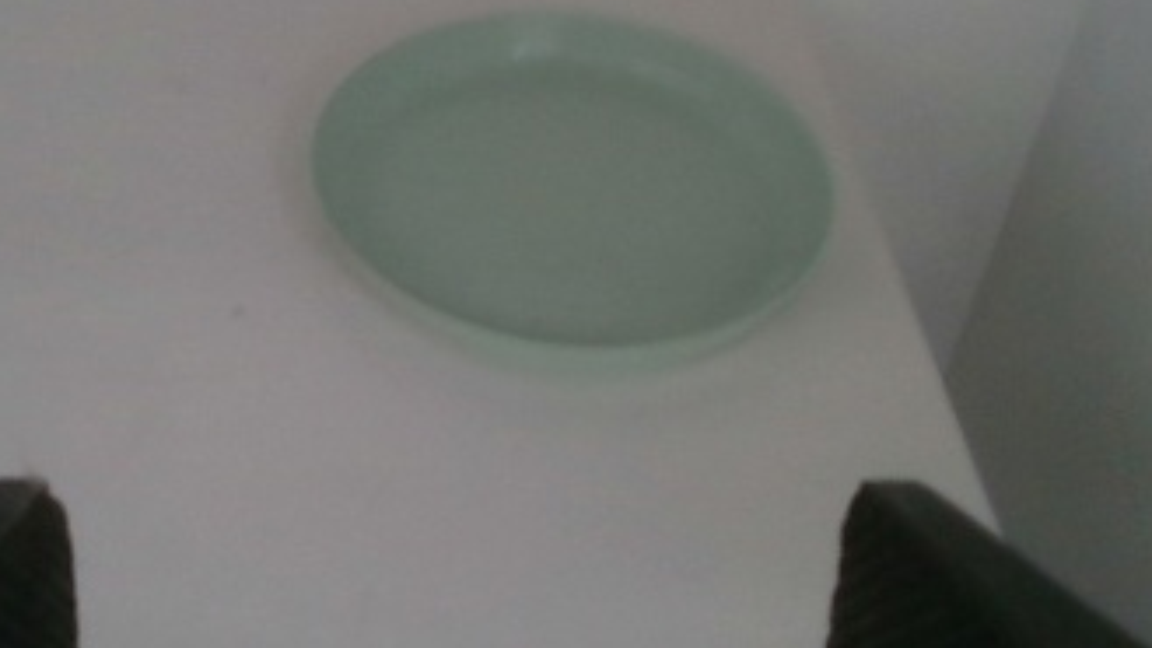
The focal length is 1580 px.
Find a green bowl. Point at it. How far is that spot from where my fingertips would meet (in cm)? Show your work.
Where the fingertips would meet: at (467, 579), depth: about 11.9 cm
Green bowl: at (579, 187), depth: about 58.6 cm
Forward = object depth - fingertip depth = 58.6 - 11.9 = 46.7 cm
Right of the fingertips: about 6.8 cm
Down from the fingertips: about -2.0 cm
Straight-line distance = sqrt(forward^2 + right^2 + down^2) = sqrt(46.7^2 + 6.8^2 + (-2.0)^2) = 47.2 cm
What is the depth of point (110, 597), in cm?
45.3
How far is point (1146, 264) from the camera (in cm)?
68.7
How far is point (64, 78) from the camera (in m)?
0.623
